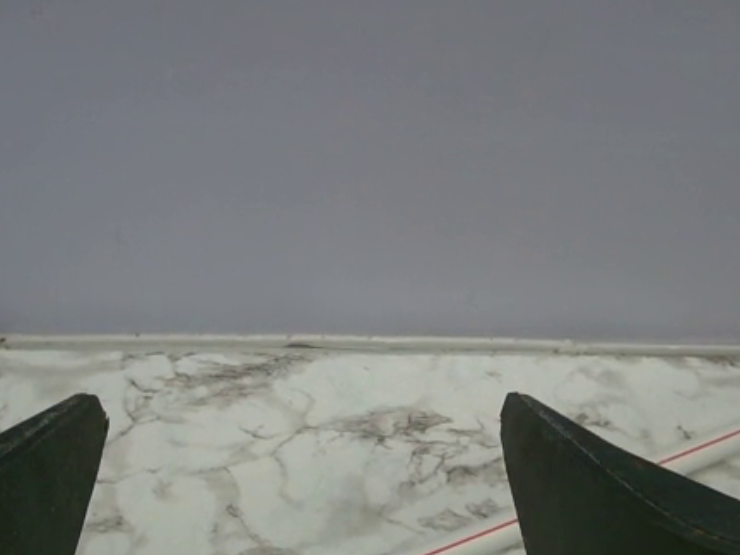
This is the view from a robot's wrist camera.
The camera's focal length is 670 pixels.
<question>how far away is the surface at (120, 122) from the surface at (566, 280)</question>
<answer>About 386 mm</answer>
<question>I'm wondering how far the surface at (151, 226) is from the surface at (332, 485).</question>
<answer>About 254 mm</answer>
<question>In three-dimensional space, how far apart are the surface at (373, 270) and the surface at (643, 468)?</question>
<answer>About 481 mm</answer>
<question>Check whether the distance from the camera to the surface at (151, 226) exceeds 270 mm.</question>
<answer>Yes</answer>
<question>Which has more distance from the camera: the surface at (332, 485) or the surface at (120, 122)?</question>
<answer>The surface at (332, 485)</answer>
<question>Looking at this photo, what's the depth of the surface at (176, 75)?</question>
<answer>About 434 mm</answer>
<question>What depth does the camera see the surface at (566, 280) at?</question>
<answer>About 597 mm</answer>
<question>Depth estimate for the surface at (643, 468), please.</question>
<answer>About 97 mm</answer>
